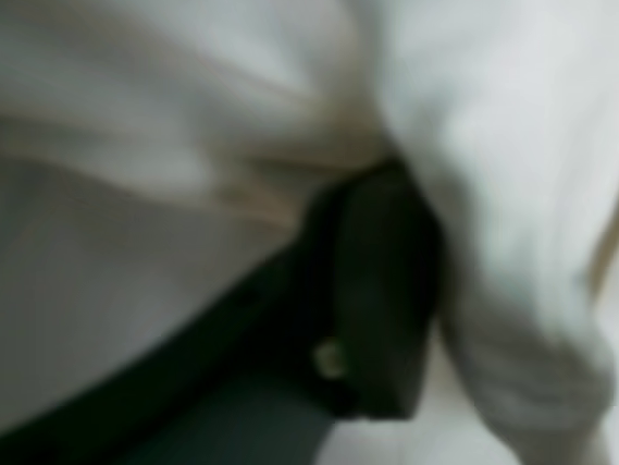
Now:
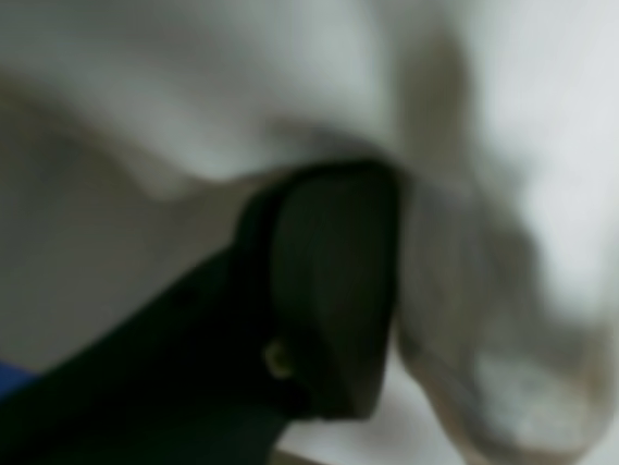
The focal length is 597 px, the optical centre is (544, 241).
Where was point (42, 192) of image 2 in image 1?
out of view
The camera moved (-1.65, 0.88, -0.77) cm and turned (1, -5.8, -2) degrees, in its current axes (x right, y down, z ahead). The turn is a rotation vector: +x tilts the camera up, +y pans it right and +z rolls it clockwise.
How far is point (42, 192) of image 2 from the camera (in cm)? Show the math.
Same point in image 1: out of view, so can't triangulate
Depth by eye ≈ 13.1 cm
